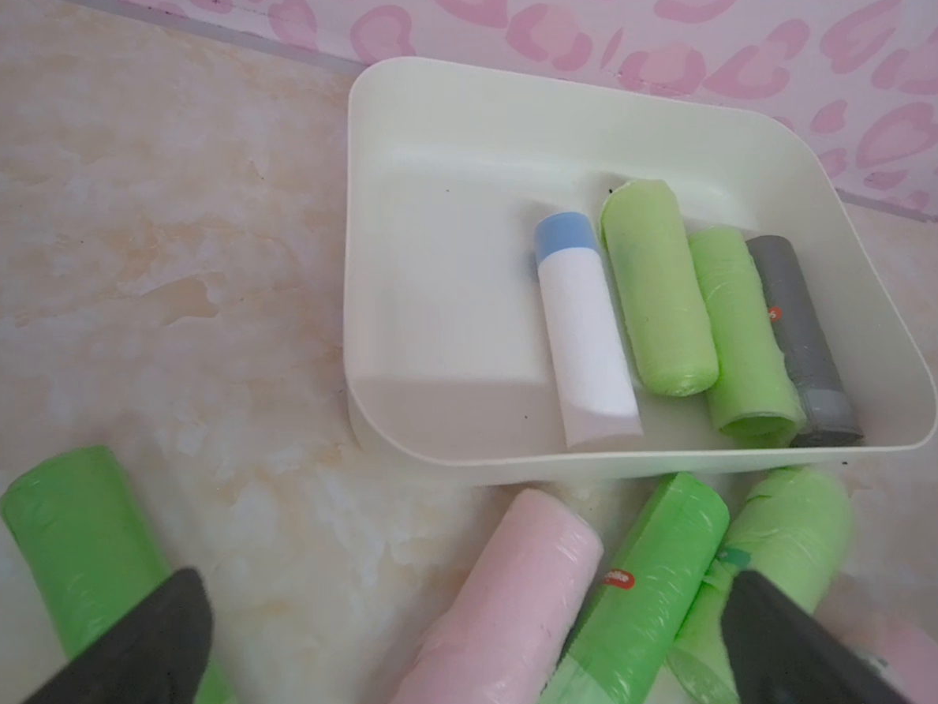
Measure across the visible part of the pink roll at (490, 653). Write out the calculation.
True size ~ 5.2 cm
Edge pixels: (437, 621), (543, 685)
Apparent size = sqrt((543 - 437)**2 + (685 - 621)**2) = 124 px
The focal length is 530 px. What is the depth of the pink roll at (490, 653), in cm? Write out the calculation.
Distance = focal length * true size / apparent size = 530 * 5.2 / 124 = 22.2 cm
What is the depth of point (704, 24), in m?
0.43
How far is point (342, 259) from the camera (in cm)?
35.6
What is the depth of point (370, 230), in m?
0.37
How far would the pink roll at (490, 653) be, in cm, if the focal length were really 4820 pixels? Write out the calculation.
Distance = focal length * true size / apparent size = 4820 * 5.2 / 124 = 202.1 cm
